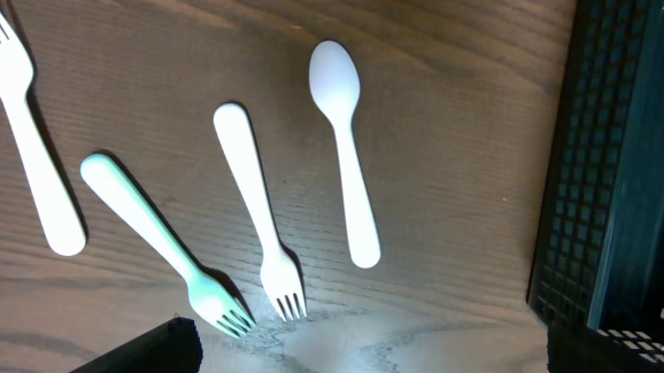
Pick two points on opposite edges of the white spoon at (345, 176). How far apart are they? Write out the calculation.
True span ≈ 16.0 cm
Edge pixels: (329, 40), (357, 266)
Apparent span = √((357 - 329)² + (266 - 40)²) = 228 px
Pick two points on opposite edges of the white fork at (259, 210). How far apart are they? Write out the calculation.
True span ≈ 16.0 cm
Edge pixels: (228, 104), (292, 318)
Apparent span = √((292 - 228)² + (318 - 104)²) = 223 px
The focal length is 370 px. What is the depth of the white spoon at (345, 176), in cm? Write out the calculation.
Distance = focal length × true span / apparent span = 370 × 16.0 / 228 = 26.0 cm
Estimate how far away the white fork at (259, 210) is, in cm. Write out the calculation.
Distance = focal length × true span / apparent span = 370 × 16.0 / 223 = 26.5 cm
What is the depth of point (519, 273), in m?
0.29
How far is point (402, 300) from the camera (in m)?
0.29
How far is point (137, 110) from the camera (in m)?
0.25
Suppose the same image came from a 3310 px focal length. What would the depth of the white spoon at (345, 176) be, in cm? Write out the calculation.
Distance = focal length × true span / apparent span = 3310 × 16.0 / 228 = 232.3 cm
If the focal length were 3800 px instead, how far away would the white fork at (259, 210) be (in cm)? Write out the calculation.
Distance = focal length × true span / apparent span = 3800 × 16.0 / 223 = 272.6 cm
